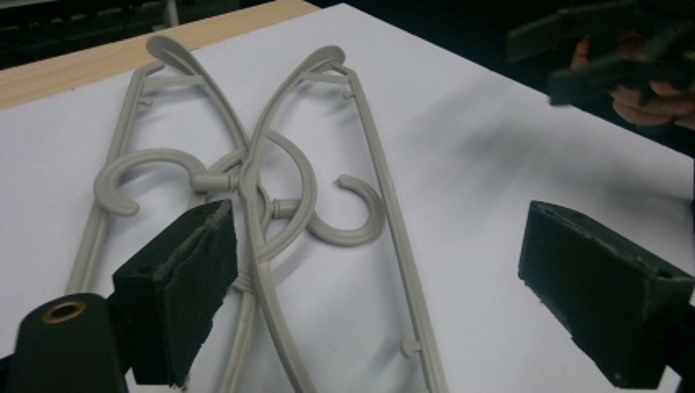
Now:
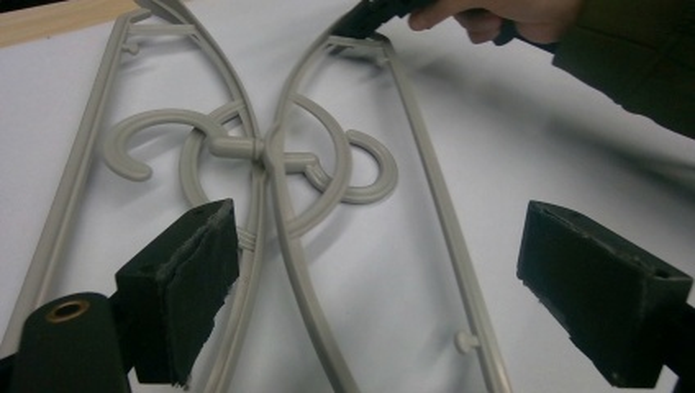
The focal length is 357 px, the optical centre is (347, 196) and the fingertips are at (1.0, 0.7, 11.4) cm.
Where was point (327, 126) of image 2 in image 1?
[294, 158]
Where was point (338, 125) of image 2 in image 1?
[304, 156]
